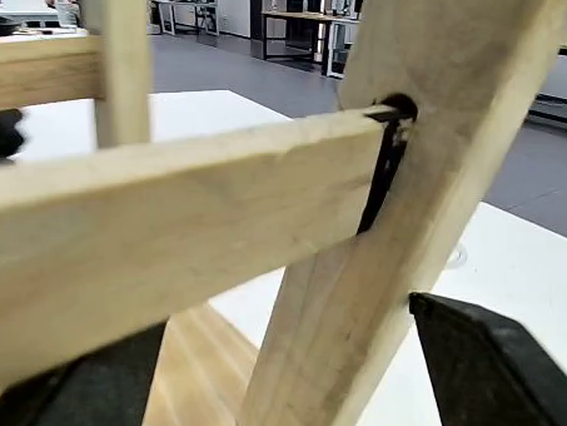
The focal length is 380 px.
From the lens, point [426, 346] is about 8 centimetres away.
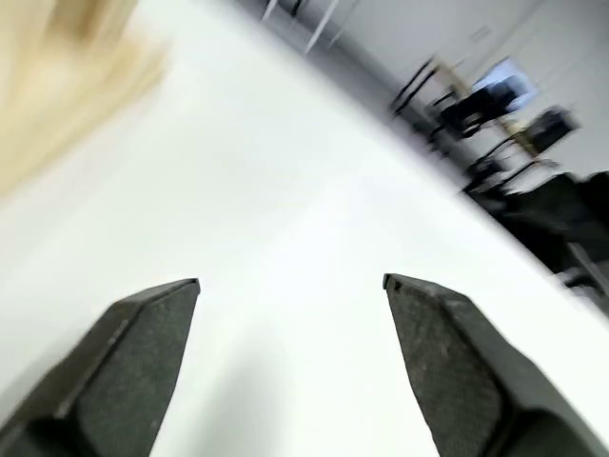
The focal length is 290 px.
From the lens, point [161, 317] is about 8 centimetres away.
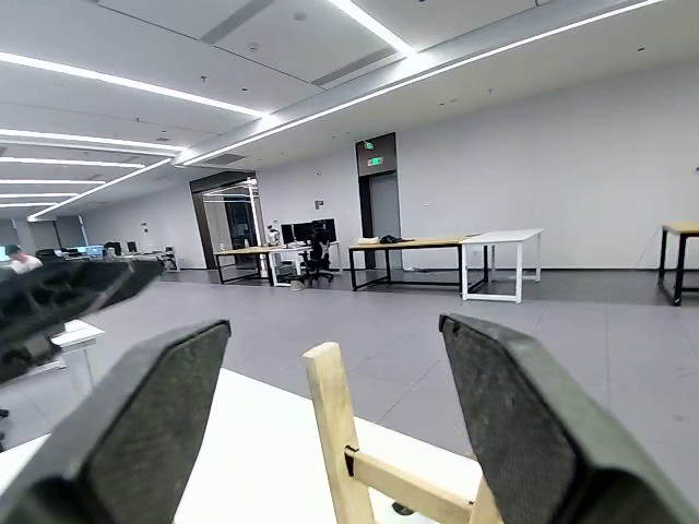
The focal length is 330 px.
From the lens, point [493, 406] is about 7 centimetres away.
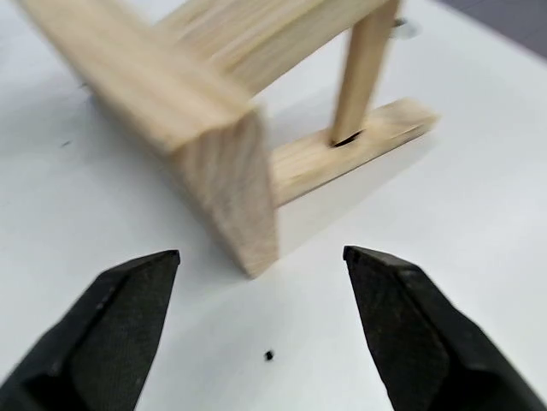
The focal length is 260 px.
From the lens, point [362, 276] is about 9 centimetres away.
